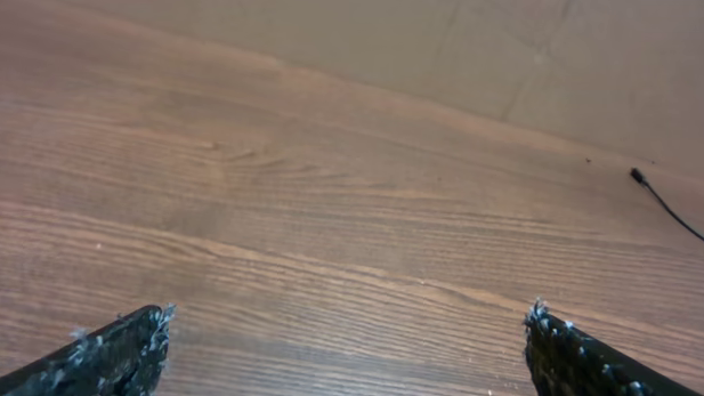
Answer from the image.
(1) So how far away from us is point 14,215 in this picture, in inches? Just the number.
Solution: 9.7
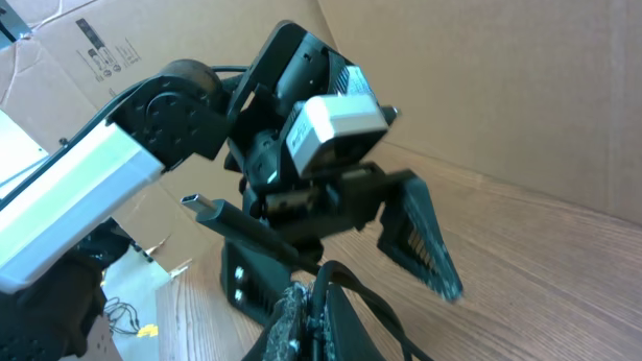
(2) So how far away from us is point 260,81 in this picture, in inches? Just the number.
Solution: 9.9
